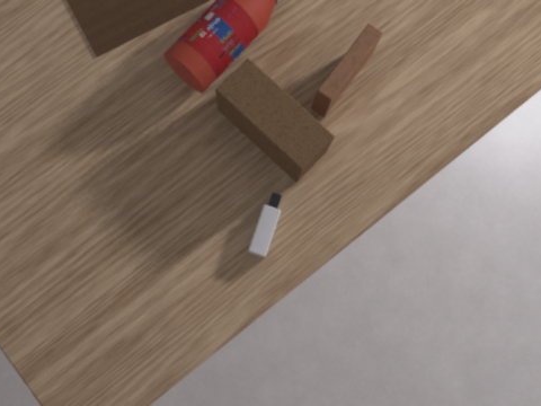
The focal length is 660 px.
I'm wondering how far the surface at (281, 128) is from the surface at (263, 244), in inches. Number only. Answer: 3.6
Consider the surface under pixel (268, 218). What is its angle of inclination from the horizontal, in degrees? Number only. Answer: 0
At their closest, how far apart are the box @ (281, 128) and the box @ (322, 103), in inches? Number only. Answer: 0.7
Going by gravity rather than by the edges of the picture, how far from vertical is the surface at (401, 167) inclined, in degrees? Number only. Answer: 90
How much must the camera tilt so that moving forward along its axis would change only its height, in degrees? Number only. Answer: 11
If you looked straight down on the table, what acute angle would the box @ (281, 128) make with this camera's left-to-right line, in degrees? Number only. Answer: 43
